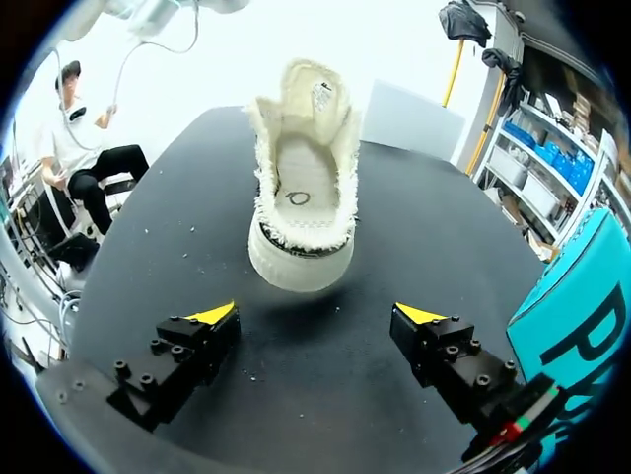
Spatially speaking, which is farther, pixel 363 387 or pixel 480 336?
pixel 480 336

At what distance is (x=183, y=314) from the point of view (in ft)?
0.350

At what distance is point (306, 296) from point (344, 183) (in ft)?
0.271

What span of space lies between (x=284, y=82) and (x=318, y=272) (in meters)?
0.179

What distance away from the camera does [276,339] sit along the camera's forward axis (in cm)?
11.0

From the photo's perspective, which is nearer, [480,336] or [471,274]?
[480,336]

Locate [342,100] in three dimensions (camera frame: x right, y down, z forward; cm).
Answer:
(2.2, -12.1, 15.8)

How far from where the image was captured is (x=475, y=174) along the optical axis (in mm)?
1708

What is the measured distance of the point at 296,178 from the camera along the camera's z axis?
0.738 ft

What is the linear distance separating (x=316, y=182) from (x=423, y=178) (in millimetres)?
215

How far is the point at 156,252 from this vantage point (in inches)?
5.29

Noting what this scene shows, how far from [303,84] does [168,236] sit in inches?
7.70

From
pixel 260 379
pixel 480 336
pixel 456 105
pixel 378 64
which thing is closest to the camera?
pixel 260 379

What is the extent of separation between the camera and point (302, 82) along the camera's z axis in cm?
17.0

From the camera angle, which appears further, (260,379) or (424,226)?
(424,226)

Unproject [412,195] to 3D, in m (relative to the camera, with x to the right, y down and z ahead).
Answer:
(0.133, -0.056, 0.266)

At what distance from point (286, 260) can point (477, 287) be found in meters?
0.189

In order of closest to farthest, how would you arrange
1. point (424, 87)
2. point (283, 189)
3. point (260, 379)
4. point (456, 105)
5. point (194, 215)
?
1. point (260, 379)
2. point (194, 215)
3. point (283, 189)
4. point (424, 87)
5. point (456, 105)

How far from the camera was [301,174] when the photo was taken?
0.234m

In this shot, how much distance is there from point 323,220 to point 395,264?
0.237 feet

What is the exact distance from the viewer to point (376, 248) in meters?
0.178

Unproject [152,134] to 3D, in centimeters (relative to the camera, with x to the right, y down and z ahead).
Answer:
(-131.0, -79.4, 110.7)

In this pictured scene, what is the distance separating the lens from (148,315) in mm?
98
